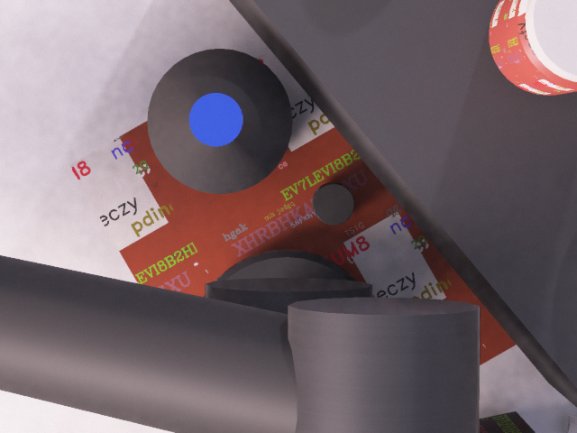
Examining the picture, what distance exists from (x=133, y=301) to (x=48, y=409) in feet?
0.998

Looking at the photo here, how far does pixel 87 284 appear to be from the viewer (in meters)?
1.036

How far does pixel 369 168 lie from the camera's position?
1.287 m

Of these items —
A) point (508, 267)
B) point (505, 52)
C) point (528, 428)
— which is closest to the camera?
point (505, 52)

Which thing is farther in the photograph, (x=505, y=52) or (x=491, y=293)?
(x=491, y=293)

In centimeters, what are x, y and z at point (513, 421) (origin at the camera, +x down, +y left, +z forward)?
(14.8, -16.2, 125.6)

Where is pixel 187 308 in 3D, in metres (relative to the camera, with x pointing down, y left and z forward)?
(0.053, 0.058, 1.006)

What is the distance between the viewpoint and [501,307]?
3.500 ft

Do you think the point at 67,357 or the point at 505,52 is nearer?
the point at 505,52

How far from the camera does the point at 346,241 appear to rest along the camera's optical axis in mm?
1290

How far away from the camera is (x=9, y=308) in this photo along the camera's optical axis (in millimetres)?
1037

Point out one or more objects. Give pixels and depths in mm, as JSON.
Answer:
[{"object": "bottle", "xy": [219, 121], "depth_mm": 975}]

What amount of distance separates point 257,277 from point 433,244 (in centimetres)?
13.6

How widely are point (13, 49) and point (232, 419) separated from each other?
423mm

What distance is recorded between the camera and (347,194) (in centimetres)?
125.6

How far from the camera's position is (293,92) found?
1.285m

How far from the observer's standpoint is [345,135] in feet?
4.031

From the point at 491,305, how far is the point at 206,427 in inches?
10.45
